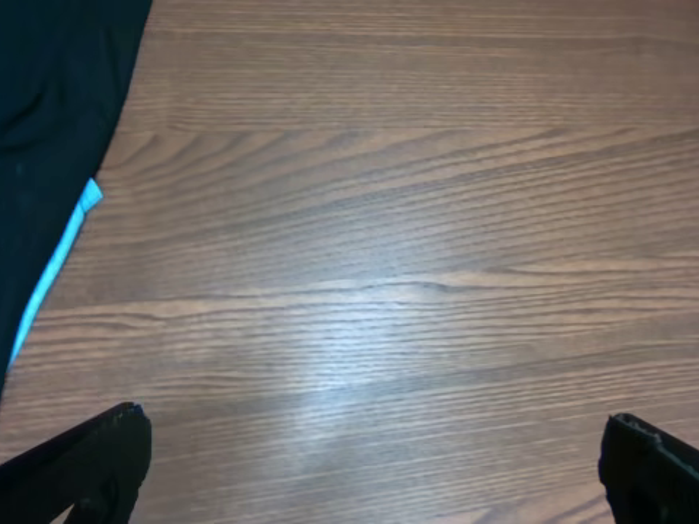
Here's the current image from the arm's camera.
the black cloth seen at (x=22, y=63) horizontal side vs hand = left
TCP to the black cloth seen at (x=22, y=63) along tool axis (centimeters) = 28
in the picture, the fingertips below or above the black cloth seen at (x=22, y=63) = below
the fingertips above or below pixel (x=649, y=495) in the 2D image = above
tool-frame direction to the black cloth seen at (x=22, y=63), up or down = up
